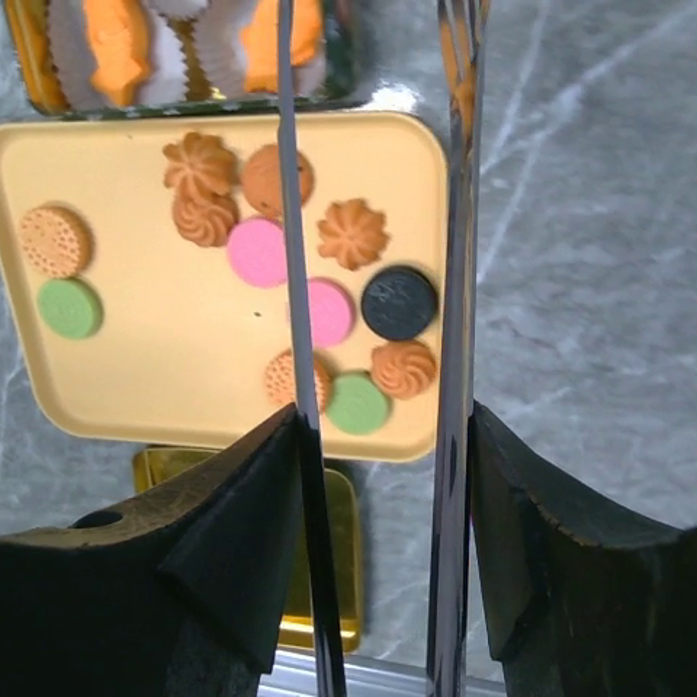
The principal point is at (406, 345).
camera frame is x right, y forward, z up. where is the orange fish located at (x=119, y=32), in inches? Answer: (-6.2, 12.2, 6.8)
